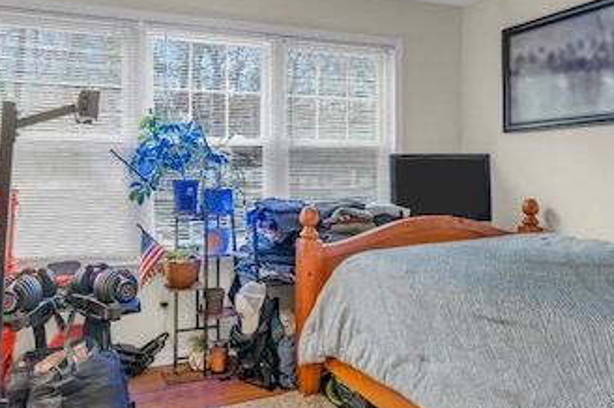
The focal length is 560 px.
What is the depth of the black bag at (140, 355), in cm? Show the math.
Opposite edges: (112, 349), (169, 335)
True size: about 32.3 cm
Apparent size = sqrt((169 - 112)^2 + (349 - 335)^2) = 59 px
Depth = focal length * true size / apparent size = 560 * 32.3 / 59 = 306.6 cm
